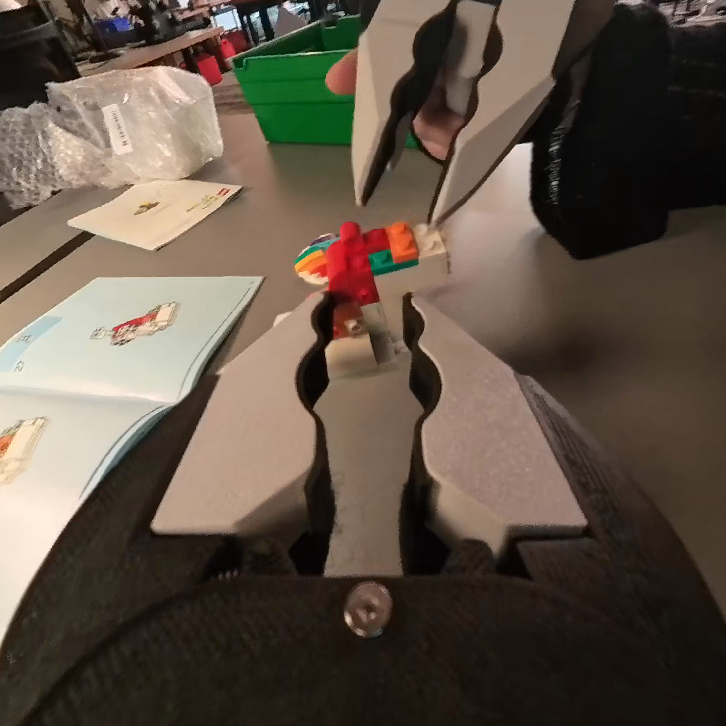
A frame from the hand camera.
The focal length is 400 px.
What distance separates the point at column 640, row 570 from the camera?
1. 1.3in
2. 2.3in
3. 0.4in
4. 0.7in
2. 2.3in
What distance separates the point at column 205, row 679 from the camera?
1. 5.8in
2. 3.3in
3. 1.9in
3. 1.9in
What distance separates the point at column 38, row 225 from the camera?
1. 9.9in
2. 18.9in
2. 18.9in
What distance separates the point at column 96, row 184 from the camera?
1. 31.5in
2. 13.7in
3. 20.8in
3. 20.8in
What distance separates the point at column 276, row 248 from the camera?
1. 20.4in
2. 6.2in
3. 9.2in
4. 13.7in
4. 13.7in
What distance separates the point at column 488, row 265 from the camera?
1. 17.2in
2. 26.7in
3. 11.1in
3. 11.1in
